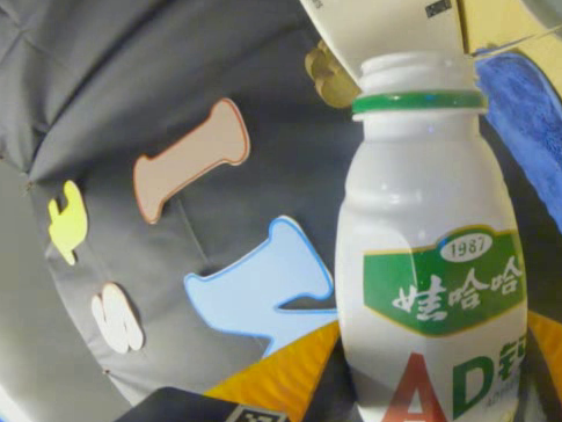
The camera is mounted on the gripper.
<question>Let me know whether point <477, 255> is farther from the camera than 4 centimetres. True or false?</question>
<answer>True.</answer>
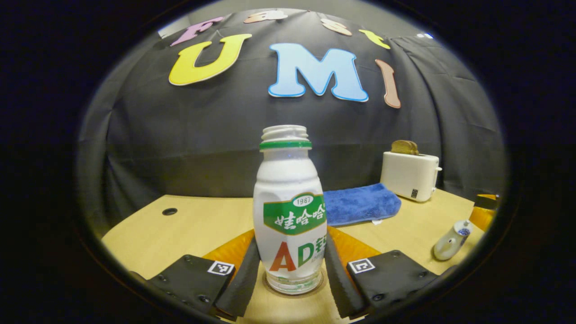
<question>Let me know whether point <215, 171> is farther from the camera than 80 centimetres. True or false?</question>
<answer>False.</answer>
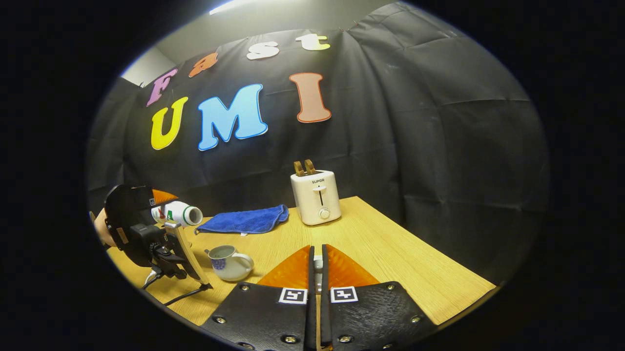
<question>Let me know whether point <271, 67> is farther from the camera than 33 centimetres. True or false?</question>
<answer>True.</answer>
